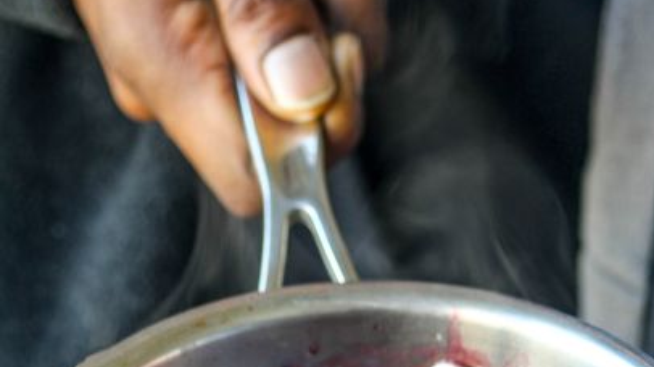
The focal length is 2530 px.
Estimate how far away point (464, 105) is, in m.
0.781
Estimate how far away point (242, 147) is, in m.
0.631
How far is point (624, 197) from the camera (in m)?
0.759
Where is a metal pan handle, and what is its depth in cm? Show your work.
Pixel: (292, 192)
Edge pixels: (237, 74), (332, 280)
Size in pixels = sqrt((332 - 237)^2 + (280 - 74)^2) = 227 px
Real size ≈ 5.5 cm
Distance = focal length * real size / size in pixels = 2530 * 5.5 / 227 = 61.3 cm
